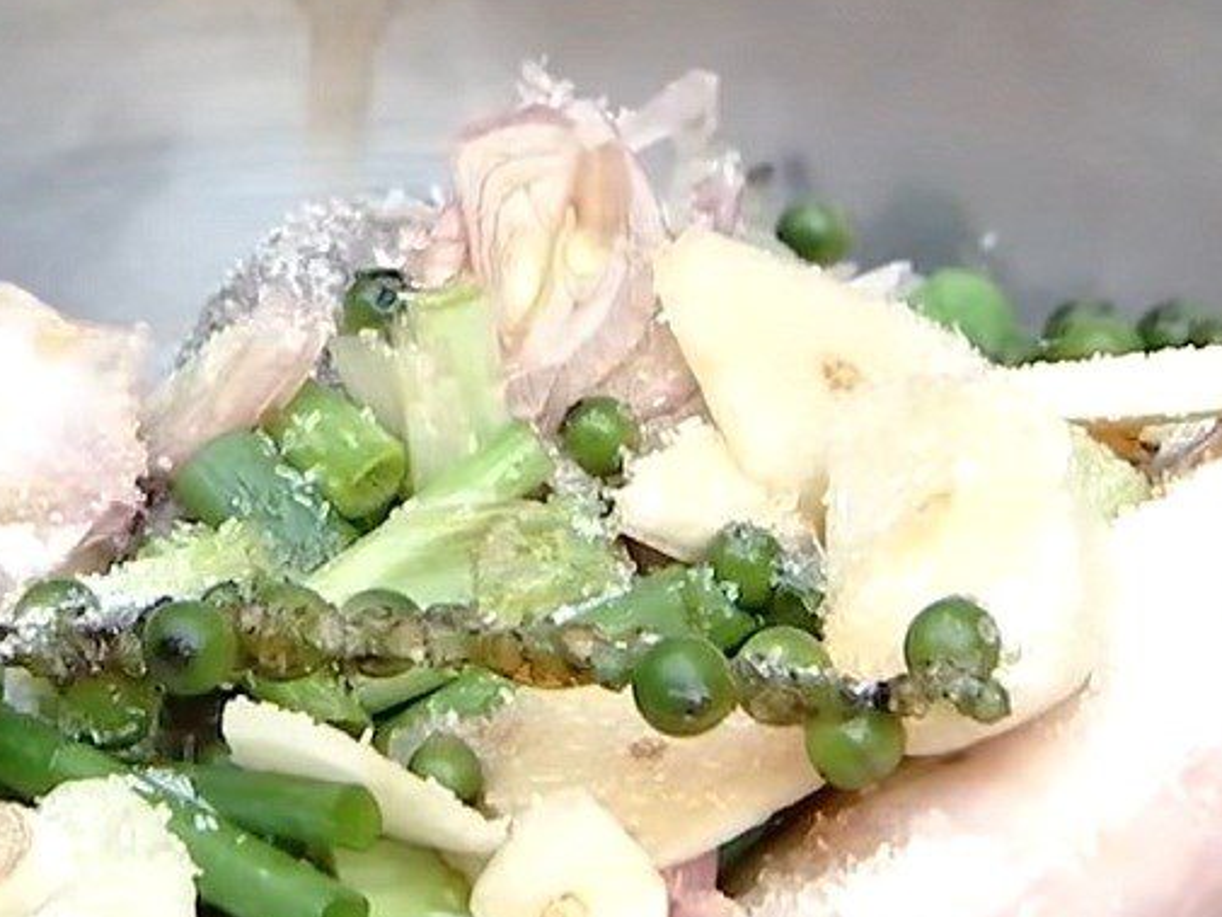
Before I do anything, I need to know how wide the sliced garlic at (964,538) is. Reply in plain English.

The width across the sliced garlic at (964,538) works out to 1.6 centimeters.

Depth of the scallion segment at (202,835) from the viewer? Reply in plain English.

As far as I can tell, the scallion segment at (202,835) is 25.2 centimeters from the camera.

